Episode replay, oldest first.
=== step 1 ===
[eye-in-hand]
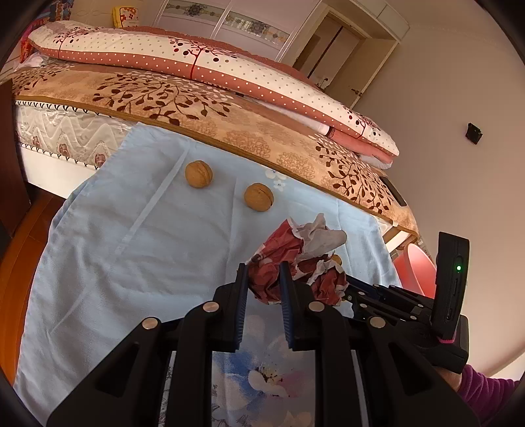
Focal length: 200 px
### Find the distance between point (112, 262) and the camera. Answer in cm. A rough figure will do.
I'd say 14cm.

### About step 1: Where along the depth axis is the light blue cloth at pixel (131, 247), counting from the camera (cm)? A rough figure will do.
Maybe 16cm.

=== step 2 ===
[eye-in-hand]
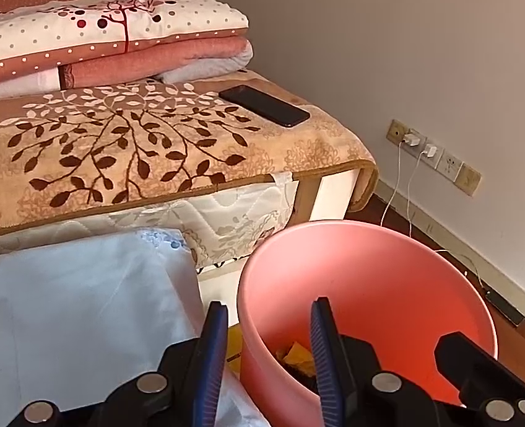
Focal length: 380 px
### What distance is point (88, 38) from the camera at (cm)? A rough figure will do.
Around 51cm.

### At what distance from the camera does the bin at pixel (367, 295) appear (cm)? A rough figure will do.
About 39cm.

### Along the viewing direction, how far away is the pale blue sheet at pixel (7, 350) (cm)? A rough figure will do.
The pale blue sheet at pixel (7, 350) sits about 22cm away.

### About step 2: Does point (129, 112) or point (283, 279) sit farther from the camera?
That would be point (129, 112).

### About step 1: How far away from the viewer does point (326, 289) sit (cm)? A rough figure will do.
I'd estimate 13cm.

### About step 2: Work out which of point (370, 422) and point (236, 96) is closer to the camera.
Should be point (370, 422).

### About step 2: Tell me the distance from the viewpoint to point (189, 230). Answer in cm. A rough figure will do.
The depth is 53cm.

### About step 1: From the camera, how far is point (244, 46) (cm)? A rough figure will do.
It's roughly 179cm from the lens.

